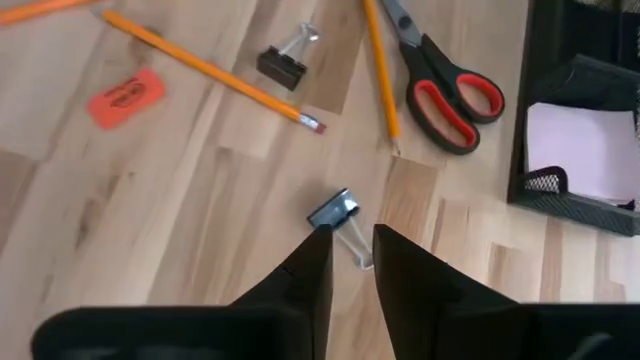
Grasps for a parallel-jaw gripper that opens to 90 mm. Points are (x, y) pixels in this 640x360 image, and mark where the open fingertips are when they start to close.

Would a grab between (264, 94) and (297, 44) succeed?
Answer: No

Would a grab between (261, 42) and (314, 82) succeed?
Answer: Yes

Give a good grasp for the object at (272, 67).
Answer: [[251, 55], [311, 83]]

